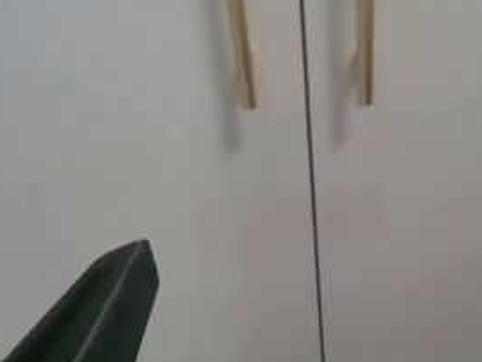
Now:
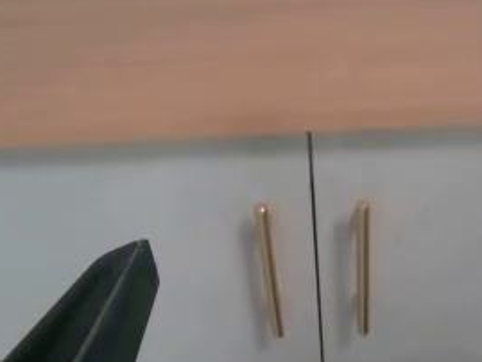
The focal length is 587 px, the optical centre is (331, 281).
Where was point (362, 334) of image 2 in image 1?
[364, 106]
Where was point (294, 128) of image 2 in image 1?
out of view
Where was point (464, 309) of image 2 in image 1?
out of view
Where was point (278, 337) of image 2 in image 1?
[251, 109]
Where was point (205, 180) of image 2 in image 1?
out of view
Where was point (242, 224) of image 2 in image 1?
out of view
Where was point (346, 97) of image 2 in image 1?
out of view
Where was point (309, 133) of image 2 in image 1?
out of view
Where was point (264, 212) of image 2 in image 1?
out of view
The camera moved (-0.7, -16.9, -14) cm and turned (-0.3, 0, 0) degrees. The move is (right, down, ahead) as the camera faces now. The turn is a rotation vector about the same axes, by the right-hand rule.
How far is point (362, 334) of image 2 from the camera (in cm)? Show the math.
Same point in image 1: (364, 106)
Lens distortion: small
With the camera's turn undone = (364, 106) rotated by (0.3, 0, 0) degrees = (364, 103)
Disparity in y = 103 − 334 = -231 px
Pixels from centre = 103 − 281 = -178 px
Depth = (focal length × move down − pixels from centre × move ahead) / disparity = (587 × (-16.9) − (-178) × (-14)) / (-231) = (-9920.3 − 2492) / (-231) = -12412.3 / (-231) = 53.7 cm
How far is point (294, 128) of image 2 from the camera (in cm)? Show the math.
Same point in image 1: out of view, so can't triangulate
Depth ≈ 40.1 cm
